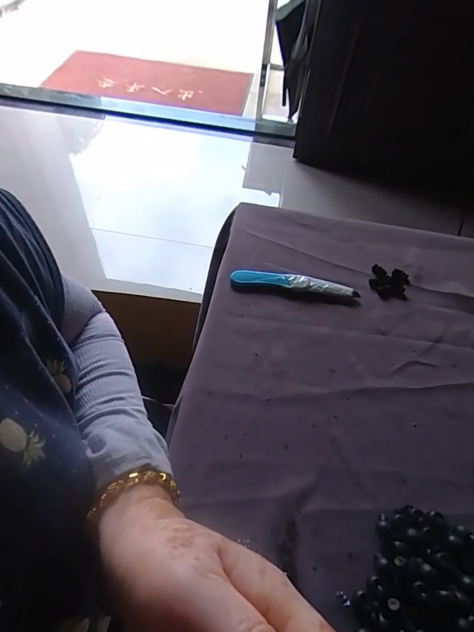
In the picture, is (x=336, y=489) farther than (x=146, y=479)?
Yes

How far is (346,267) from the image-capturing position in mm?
514

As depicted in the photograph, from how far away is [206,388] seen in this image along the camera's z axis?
1.282 feet

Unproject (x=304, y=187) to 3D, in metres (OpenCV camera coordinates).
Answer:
(0.305, -0.572, 1.699)

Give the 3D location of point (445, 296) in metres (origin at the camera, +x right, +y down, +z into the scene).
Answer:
(0.273, -0.024, 0.487)

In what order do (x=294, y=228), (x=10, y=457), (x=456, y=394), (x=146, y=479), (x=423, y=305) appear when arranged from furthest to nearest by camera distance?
(x=294, y=228), (x=423, y=305), (x=456, y=394), (x=146, y=479), (x=10, y=457)

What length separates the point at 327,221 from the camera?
0.57 metres

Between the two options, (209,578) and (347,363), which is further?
(347,363)

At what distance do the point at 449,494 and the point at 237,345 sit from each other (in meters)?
0.26

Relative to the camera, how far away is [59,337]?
0.704 feet

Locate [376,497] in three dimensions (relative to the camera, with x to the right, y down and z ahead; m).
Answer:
(0.132, 0.170, 0.333)

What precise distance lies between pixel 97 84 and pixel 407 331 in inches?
94.44

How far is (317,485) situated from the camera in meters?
0.33

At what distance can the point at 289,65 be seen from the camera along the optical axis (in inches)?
61.61

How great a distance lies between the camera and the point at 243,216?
576 mm

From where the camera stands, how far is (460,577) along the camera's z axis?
0.908ft

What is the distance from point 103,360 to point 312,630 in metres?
0.21

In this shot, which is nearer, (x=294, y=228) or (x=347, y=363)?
(x=347, y=363)

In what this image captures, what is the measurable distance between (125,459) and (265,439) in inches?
7.66

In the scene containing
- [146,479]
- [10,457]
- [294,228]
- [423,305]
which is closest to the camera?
[10,457]

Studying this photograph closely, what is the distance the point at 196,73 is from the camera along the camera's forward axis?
2.13 metres

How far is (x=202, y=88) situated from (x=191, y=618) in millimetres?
2493

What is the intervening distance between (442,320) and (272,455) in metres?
0.28
